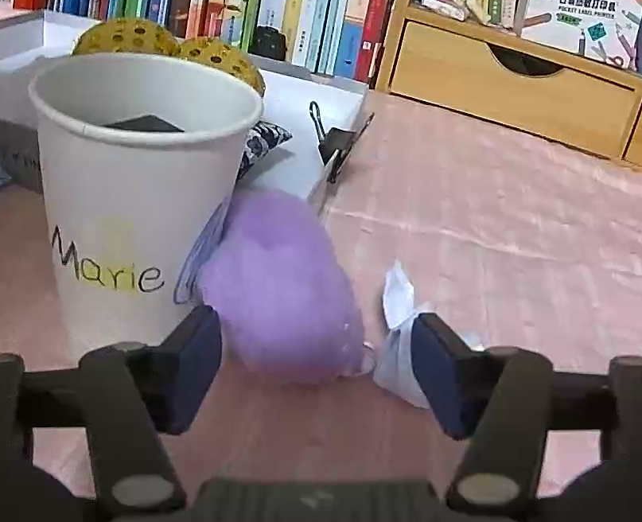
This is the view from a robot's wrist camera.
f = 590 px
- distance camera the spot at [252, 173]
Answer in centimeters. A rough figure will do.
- Approximately 30 cm.
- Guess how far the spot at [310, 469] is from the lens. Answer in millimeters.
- 181 mm from the camera.
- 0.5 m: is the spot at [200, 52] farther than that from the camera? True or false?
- False
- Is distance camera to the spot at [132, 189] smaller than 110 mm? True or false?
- False
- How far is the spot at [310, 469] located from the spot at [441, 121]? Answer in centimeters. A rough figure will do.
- My estimate is 39 cm.
